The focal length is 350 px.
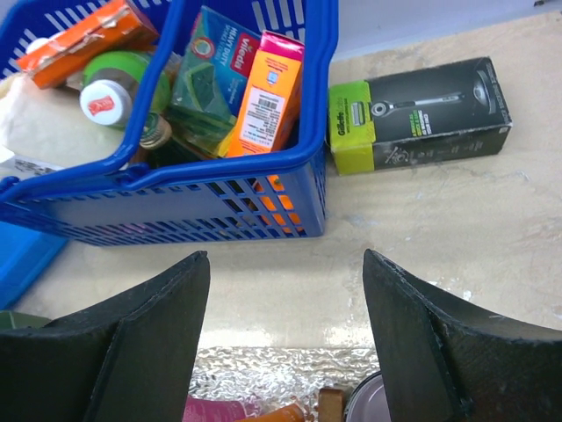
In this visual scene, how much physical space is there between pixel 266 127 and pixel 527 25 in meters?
0.388

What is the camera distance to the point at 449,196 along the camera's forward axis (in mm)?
380

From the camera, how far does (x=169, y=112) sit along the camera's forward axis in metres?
0.356

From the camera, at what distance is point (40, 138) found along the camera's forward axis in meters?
0.281

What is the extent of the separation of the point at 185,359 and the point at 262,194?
0.573ft

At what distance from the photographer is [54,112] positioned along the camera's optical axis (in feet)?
0.949

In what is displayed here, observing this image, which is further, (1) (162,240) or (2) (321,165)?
(1) (162,240)

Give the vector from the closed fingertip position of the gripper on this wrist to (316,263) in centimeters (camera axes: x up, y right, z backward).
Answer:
(-3.5, 3.4, -24.1)

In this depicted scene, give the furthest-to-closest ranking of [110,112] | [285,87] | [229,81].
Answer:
[229,81]
[285,87]
[110,112]

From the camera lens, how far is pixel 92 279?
0.465 metres

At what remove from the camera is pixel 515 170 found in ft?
1.219

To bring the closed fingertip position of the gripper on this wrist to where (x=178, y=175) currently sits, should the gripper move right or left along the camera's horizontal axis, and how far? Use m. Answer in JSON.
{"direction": "left", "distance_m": 0.070}

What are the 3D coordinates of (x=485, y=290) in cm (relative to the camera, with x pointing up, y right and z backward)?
(-7.2, 19.2, -33.3)

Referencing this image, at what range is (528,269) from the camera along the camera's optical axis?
1.084 feet

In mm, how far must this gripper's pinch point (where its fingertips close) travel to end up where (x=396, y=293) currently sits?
59

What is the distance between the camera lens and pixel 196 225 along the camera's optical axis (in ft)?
1.208

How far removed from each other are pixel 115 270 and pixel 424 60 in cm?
50.5

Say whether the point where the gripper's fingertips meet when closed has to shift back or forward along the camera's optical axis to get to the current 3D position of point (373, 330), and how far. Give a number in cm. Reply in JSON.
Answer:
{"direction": "back", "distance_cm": 2.0}

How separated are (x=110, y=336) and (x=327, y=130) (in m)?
0.367

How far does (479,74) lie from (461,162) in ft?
0.313

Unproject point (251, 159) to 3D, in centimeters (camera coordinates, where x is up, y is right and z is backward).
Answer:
(3.4, -2.2, -20.9)

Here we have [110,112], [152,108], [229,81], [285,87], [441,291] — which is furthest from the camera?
[229,81]

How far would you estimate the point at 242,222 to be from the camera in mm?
348

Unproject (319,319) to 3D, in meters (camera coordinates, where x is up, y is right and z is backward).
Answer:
(-0.109, 0.033, -0.364)

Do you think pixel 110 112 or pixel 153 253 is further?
pixel 153 253

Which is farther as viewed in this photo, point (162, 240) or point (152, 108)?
point (162, 240)

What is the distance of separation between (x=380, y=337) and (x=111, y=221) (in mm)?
326
